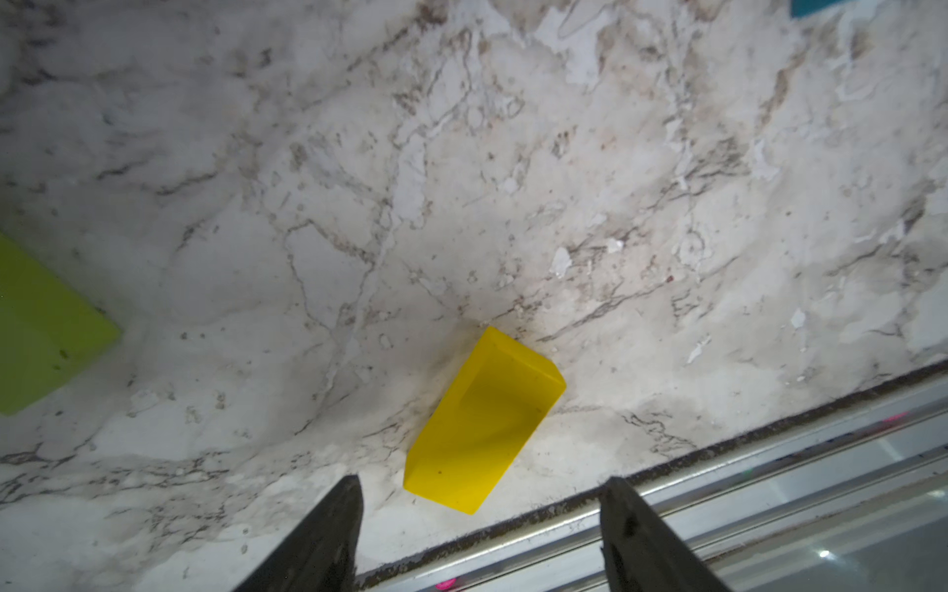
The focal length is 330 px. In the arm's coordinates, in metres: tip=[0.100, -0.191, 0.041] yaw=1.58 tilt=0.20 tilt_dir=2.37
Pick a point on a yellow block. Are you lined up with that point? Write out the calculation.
Yellow block: at (508, 385)
Going straight down, the gripper lands at: (472, 450)
Error right in the picture ≈ 0.011 m
Error up in the picture ≈ 0.023 m
Picture right, in the arm's axes = (cos(yaw), sin(yaw)) = (cos(1.58), sin(1.58)) = (-0.009, 1.000)
Picture up, in the arm's axes = (-sin(yaw), cos(yaw)) = (-1.000, -0.009)
Move = error right × picture right + error up × picture up = 0.011 × (-0.009, 1.000) + 0.023 × (-1.000, -0.009) = (-0.023, 0.011) m
New position = tip + move = (0.100, -0.191) + (-0.023, 0.011) = (0.077, -0.180) m
Length of the move = √((-0.023)² + 0.011²) = 0.025 m
Lined up (within 0.02 m)? 0.025 ≥ 0.02, so no
